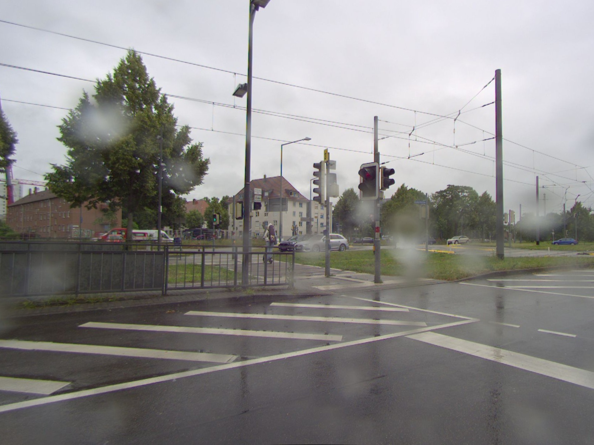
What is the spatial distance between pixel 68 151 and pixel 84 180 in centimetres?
221

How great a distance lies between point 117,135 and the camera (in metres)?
24.6

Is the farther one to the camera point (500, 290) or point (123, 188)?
point (123, 188)

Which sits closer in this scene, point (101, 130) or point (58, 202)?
point (101, 130)

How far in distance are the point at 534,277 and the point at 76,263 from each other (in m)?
11.4

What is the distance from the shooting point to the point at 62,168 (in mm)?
26895

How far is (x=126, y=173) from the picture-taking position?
28905 mm

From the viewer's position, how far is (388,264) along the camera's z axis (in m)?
13.9

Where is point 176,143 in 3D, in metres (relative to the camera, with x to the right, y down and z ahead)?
(-9.57, -6.08, 29.95)

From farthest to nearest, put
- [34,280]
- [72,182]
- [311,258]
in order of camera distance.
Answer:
[72,182] > [311,258] > [34,280]

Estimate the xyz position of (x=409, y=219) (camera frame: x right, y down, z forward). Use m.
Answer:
(23.81, -0.66, 75.78)

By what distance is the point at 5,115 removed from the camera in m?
26.8

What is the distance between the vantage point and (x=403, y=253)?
70.3 ft

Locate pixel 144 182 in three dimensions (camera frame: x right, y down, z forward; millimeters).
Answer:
(-11167, -2826, 27527)

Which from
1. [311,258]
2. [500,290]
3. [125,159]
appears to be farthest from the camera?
[125,159]

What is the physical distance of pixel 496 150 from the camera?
16375 mm

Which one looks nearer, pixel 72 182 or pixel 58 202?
pixel 72 182

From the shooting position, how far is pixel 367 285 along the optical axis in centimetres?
918

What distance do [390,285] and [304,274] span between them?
3.31 meters

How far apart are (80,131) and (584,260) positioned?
30.0 metres

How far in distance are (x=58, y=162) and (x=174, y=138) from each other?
8.06 metres

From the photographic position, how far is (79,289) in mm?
6528

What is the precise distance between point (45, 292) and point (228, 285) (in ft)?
10.4
